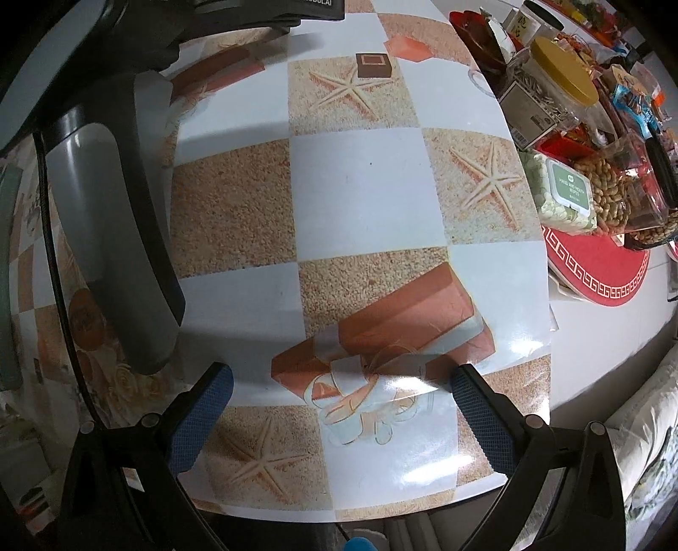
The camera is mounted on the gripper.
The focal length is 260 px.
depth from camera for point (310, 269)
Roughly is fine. 16 centimeters
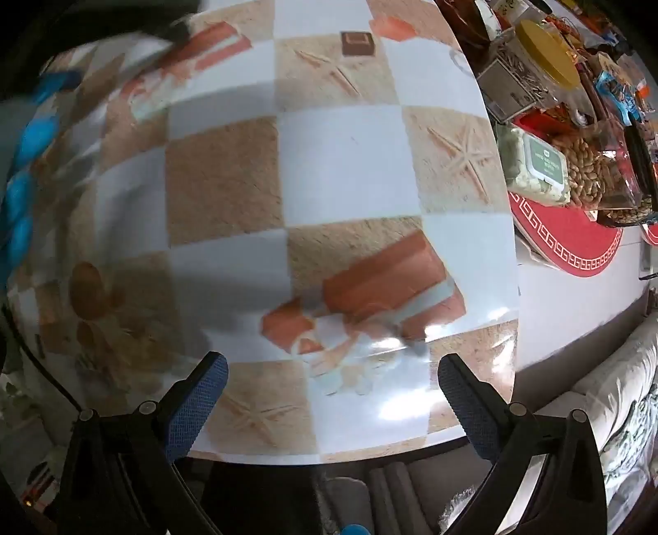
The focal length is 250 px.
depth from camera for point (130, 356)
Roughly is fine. 17 centimeters
